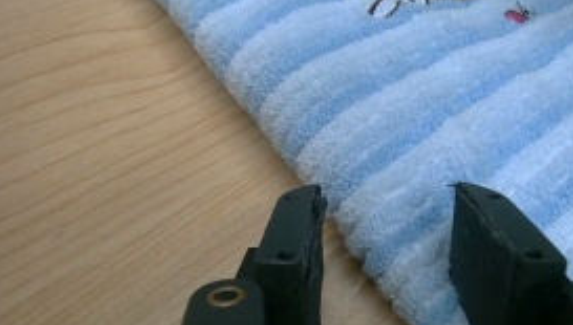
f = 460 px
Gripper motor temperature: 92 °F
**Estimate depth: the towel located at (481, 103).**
About 0.11 m.

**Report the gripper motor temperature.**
The gripper motor temperature is 92 °F.

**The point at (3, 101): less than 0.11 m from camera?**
nope

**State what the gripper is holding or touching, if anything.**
The gripper's jaws are open on either side of the edge of the soft blue fabric, but it doesn't clearly have hold of it yet.

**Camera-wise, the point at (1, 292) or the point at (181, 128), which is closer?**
The point at (1, 292) is in front.

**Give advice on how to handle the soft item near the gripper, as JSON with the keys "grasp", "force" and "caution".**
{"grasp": "pinch a fold near the edge", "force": "gentle but firm", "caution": "lift slowly so the fabric doesn't slip or snag"}

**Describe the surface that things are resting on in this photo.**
It is a light brown surface with a wood grain.

